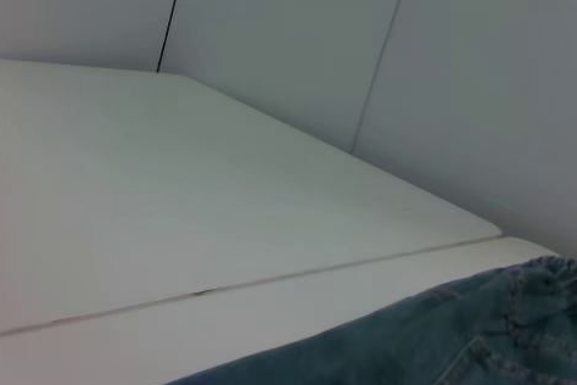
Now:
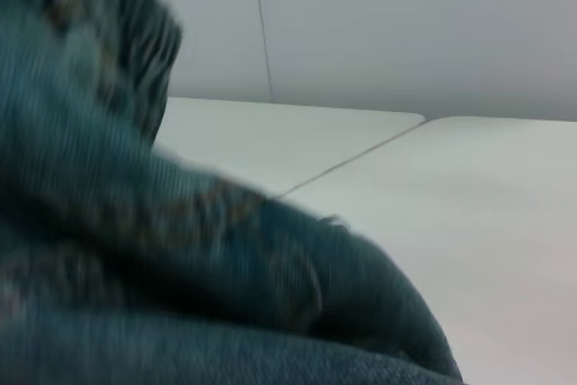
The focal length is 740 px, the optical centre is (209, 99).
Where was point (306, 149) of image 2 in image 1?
[402, 218]
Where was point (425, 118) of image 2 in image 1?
[501, 232]
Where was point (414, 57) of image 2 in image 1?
[506, 174]
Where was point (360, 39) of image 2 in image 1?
[463, 137]
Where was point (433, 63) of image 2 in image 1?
[522, 187]
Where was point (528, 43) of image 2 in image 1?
out of view
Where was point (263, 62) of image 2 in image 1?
[359, 117]
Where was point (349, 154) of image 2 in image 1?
[444, 240]
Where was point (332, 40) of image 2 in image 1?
[436, 127]
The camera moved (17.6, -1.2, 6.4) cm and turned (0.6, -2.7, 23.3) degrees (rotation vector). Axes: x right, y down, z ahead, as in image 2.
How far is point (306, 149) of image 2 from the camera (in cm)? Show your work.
In image 1: (402, 218)
Lens distortion: small
Without the rotation = (402, 218) rotated by (-0.6, 2.7, -23.3) degrees = (473, 133)
Disparity in x = 473 − 306 = 167 px
Pixels from centre = 473 − 209 = 264 px
Depth = (focal length × move right − pixels from centre × move ahead) / disparity = (740 × 17.6 − 264 × 6.4) / 167 = (13024 − 1689.6) / 167 = 11334.4 / 167 = 67.9 cm
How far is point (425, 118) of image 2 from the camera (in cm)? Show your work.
In image 1: (501, 232)
Lens distortion: small
Without the rotation = (501, 232) rotated by (-0.6, 2.7, -23.3) degrees = (573, 106)
Disparity in x = 573 − 425 = 148 px
Pixels from centre = 573 − 209 = 364 px
Depth = (focal length × move right − pixels from centre × move ahead) / disparity = (740 × 17.6 − 364 × 6.4) / 148 = (13024 − 2329.6) / 148 = 10694.4 / 148 = 72.3 cm
